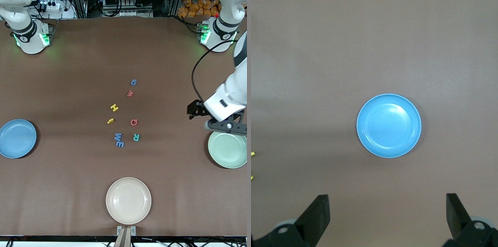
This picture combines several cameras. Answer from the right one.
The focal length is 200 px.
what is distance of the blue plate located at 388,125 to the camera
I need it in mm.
626
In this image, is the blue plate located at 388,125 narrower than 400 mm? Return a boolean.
true
